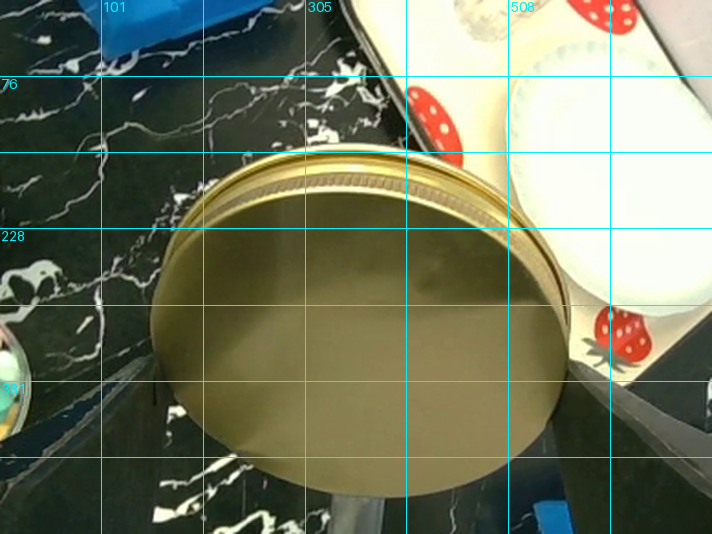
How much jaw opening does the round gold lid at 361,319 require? 7.7 centimeters
